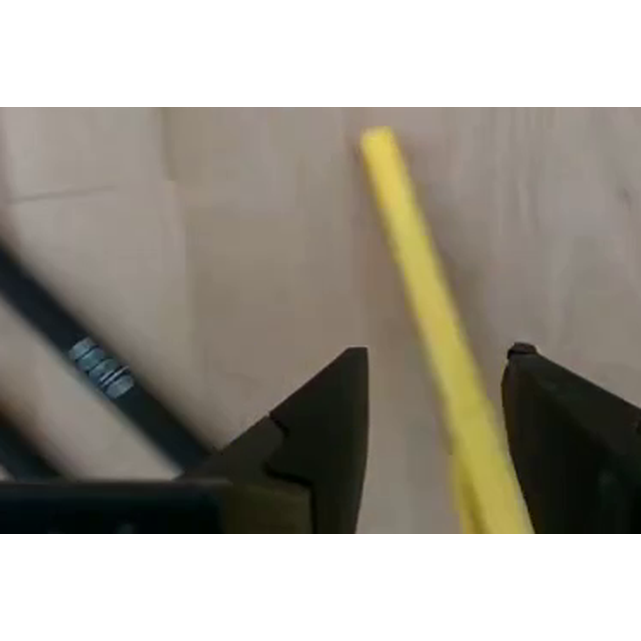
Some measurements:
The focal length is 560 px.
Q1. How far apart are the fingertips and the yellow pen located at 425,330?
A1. 2.7 cm

